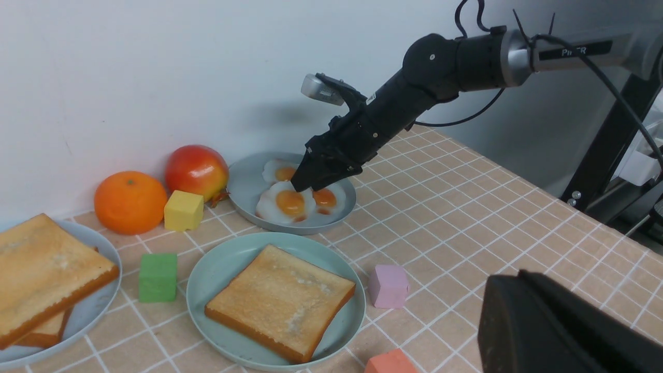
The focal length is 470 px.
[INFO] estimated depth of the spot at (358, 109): 56.9 cm.
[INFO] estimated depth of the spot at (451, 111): 106.2 cm.
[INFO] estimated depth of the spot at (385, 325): 53.7 cm.
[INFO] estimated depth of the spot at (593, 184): 82.6 cm.
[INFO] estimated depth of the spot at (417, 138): 103.4 cm.
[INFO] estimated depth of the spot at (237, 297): 47.5 cm.
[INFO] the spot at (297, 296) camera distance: 49.4 cm.
